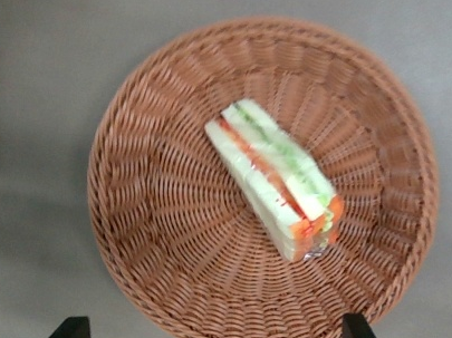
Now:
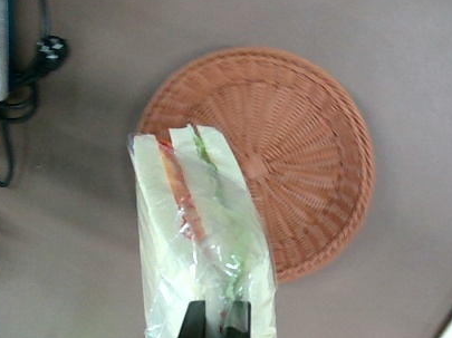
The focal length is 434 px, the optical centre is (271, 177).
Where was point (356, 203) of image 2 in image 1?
[419, 219]
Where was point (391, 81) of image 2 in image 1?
[431, 47]
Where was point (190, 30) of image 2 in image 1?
[146, 16]
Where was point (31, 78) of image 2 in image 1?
out of view
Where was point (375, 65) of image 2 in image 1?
[407, 27]
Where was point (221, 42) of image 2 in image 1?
[192, 27]
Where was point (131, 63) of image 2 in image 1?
[68, 73]
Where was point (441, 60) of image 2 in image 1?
out of view
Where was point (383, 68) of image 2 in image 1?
[418, 30]
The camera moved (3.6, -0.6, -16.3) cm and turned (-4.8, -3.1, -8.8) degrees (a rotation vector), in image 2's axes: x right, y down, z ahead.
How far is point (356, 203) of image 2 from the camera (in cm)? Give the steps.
In image 1: (419, 219)
Lens distortion: small
Without the rotation = (419, 219) rotated by (4.8, 3.1, 8.8) degrees = (439, 207)
Disparity in x = 439 - 356 = 83 px
Pixels from centre = 439 - 271 = 168 px
Depth = (focal length · move right - pixels from centre · move ahead) / disparity = (434 · 3.6 - 168 · (-16.3)) / 83 = (1562.4 - (-2738.4)) / 83 = 4300.8 / 83 = 51.8 cm
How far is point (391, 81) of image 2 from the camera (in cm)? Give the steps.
In image 1: (431, 47)
Lens distortion: small
Without the rotation = (431, 47) rotated by (4.8, 3.1, 8.8) degrees = (485, 32)
Disparity in x = 485 - 391 = 94 px
Pixels from centre = 485 - 271 = 214 px
Depth = (focal length · move right - pixels from centre · move ahead) / disparity = (434 · 3.6 - 214 · (-16.3)) / 94 = (1562.4 - (-3488.2)) / 94 = 5050.6 / 94 = 53.7 cm
